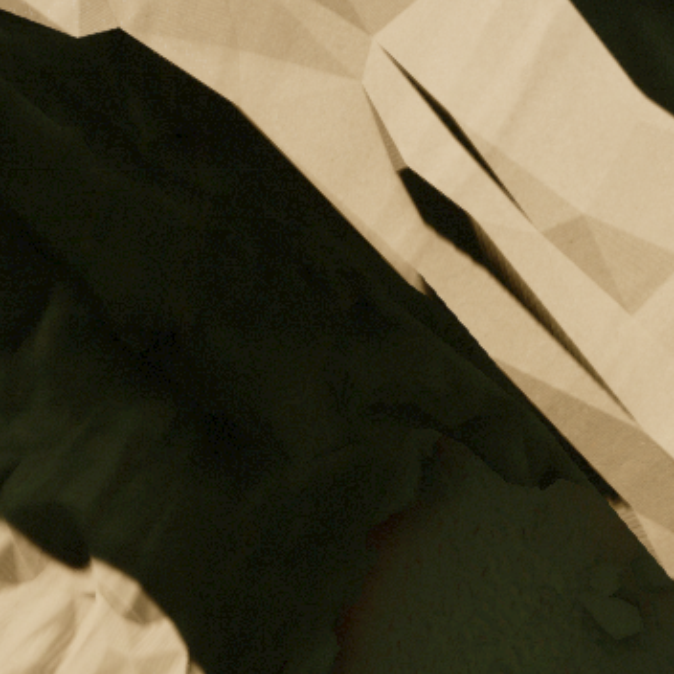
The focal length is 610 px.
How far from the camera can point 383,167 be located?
5.22 meters

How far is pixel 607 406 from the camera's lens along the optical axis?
4.91 m

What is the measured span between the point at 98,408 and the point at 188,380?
1.64m

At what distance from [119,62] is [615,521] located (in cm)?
2047

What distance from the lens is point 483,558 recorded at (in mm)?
19107

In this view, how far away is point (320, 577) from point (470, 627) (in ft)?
22.0

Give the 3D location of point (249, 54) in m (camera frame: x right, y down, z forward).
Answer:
(-0.77, -2.47, 5.26)

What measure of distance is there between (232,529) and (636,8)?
1023cm

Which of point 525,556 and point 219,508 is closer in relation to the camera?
point 219,508

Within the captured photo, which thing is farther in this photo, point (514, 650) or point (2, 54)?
point (514, 650)

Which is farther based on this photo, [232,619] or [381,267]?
[232,619]

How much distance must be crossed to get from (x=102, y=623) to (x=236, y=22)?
944 centimetres

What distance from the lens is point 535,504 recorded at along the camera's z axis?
20520mm

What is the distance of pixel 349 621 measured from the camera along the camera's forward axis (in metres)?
16.6

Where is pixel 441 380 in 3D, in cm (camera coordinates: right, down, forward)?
(166, 69, 1006)

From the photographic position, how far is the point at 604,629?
18.8 metres

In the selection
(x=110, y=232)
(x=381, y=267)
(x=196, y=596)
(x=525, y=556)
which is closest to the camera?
(x=381, y=267)

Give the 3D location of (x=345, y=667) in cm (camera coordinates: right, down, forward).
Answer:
(17, 860, 1623)

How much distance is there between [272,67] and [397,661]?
16223 mm

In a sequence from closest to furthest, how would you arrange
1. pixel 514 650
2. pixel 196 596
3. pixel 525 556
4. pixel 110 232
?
pixel 110 232
pixel 196 596
pixel 514 650
pixel 525 556

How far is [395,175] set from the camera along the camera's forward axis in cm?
522

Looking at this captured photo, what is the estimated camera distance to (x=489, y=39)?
15.7 ft

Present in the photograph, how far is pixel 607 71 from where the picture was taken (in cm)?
469
